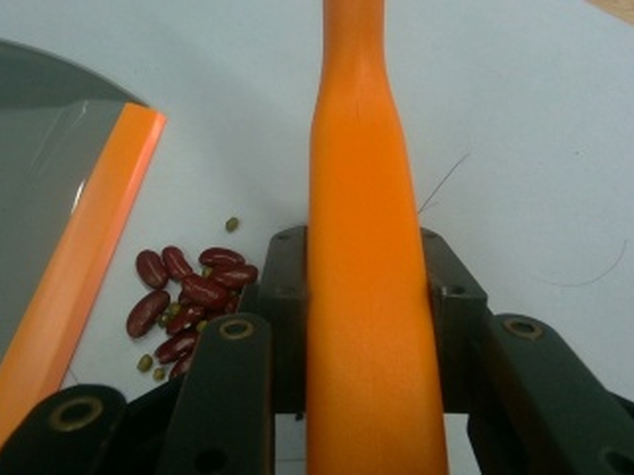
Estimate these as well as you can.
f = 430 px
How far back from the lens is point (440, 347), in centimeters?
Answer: It's 7.8 centimeters away.
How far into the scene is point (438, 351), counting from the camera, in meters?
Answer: 0.078 meters, roughly.
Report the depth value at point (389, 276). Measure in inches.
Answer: 3.2 inches or so.
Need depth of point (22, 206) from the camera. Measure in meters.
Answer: About 0.163 meters.
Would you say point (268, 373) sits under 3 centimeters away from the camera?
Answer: no
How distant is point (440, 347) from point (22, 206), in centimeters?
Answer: Looks like 16.2 centimeters.
